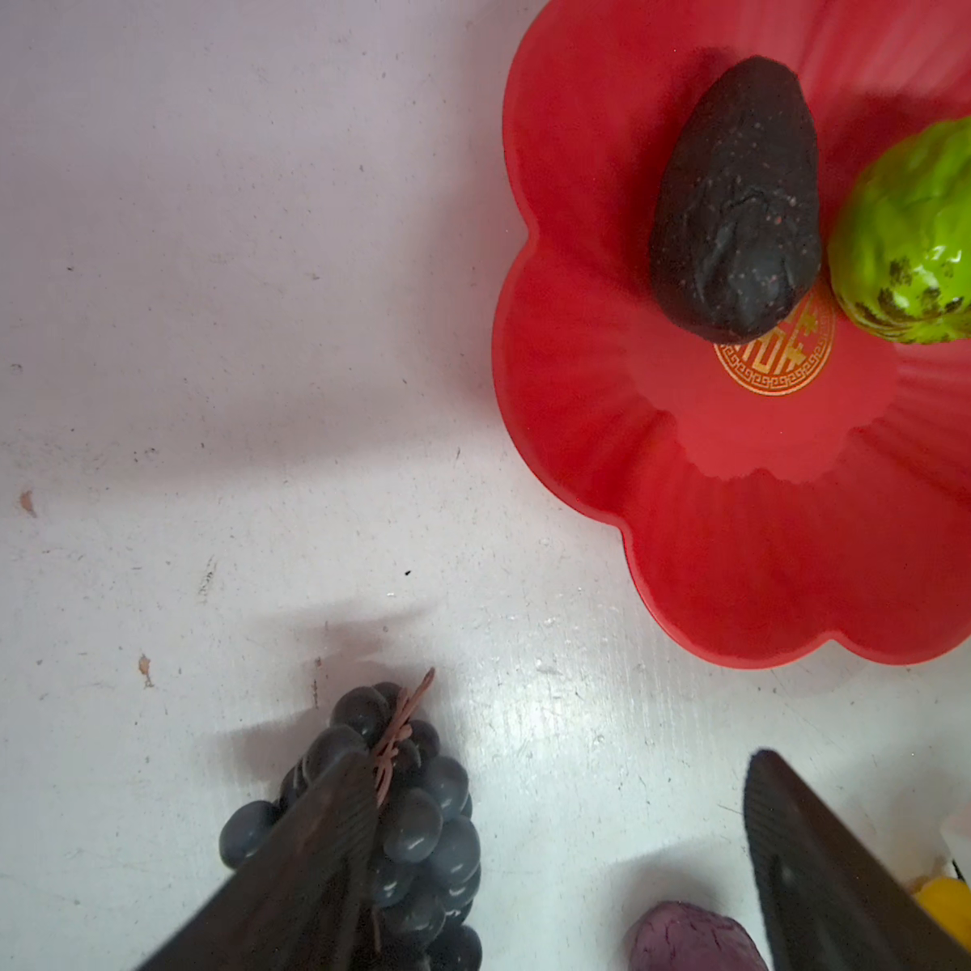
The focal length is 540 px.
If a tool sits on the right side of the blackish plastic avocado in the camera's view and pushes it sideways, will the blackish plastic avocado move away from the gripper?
no
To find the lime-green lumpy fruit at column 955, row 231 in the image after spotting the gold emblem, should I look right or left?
right
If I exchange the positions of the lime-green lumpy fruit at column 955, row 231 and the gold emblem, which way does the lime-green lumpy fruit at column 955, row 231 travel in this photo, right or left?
left
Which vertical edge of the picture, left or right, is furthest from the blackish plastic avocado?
left
